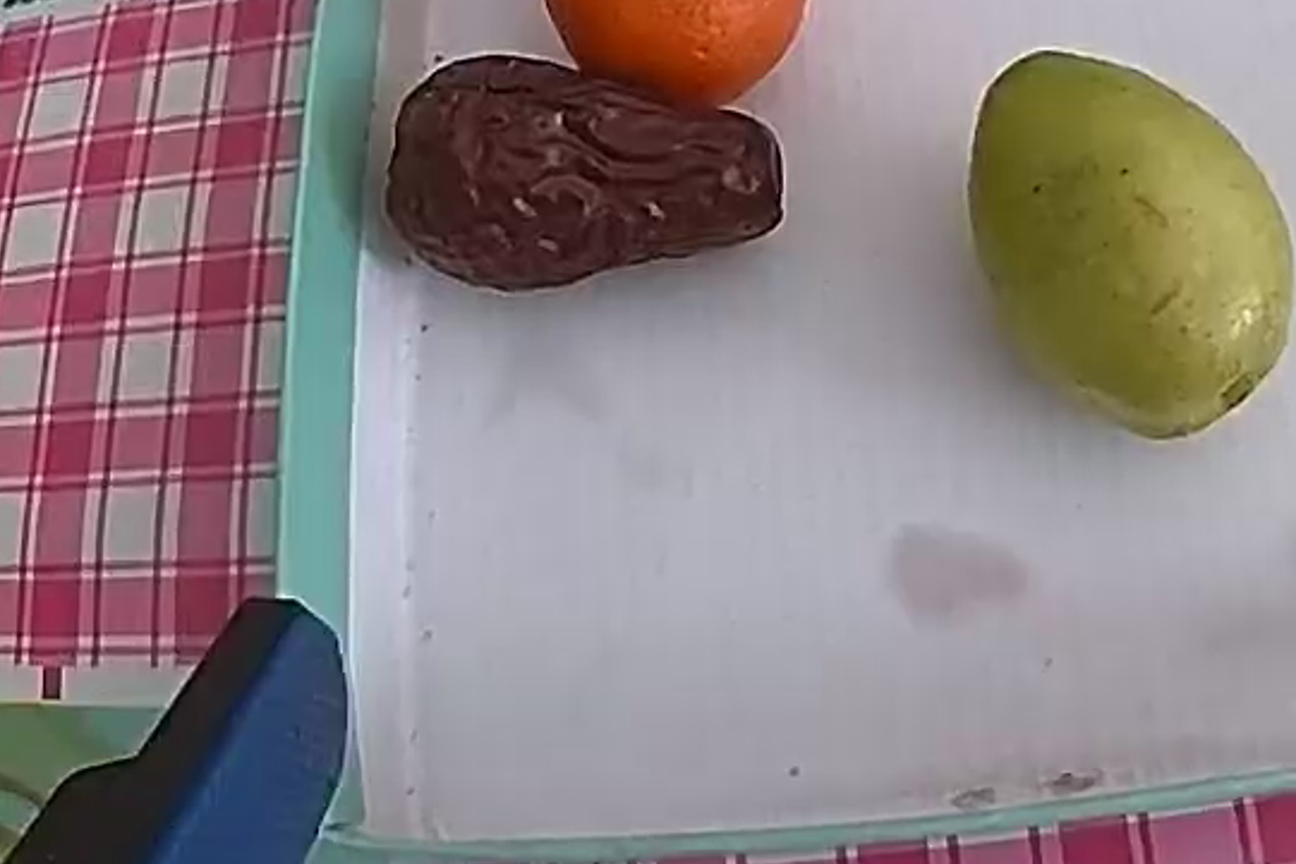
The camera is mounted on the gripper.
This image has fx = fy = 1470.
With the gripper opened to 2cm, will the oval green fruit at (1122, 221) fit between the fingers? No.
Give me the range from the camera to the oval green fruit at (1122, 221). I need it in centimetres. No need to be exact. 18cm.
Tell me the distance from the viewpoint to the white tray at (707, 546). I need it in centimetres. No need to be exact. 20cm.
